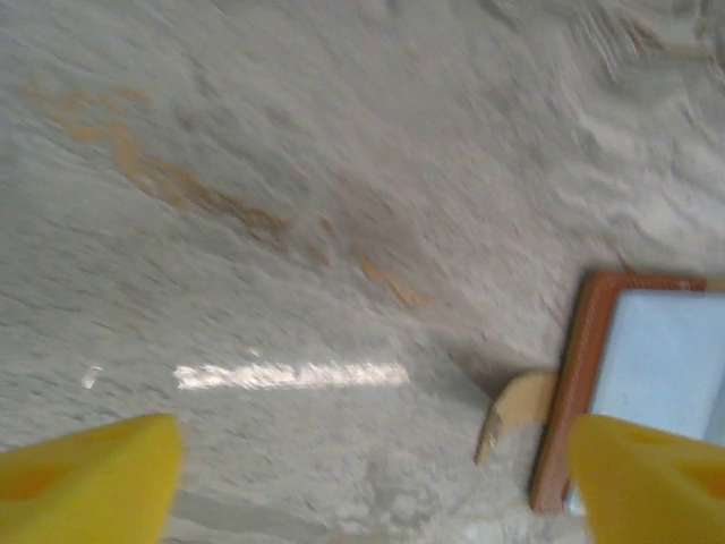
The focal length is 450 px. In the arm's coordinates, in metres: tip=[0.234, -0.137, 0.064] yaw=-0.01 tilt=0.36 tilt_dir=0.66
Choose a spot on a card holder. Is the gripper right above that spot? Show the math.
Card holder: pixel (662, 362)
Where the gripper would land: (326, 346)
Offset right in the picture: about 0.132 m
Offset up in the picture: about -0.019 m
Picture right, in the arm's axes = (cos(yaw), sin(yaw)) = (cos(-0.01), sin(-0.01)) = (1.000, -0.010)
Picture up, in the arm's axes = (-sin(yaw), cos(yaw)) = (0.010, 1.000)
Move = offset right * picture right + offset up * picture up = 0.132 * (1.000, -0.010) + (-0.019) * (0.010, 1.000) = (0.132, -0.020) m
New position = tip + move = (0.234, -0.137) + (0.132, -0.020) = (0.366, -0.157) m
Distance to move = sqrt(0.132^2 + (-0.020)^2) = 0.134 m
Lined up (within 0.02 m)? 0.134 >= 0.02, so no
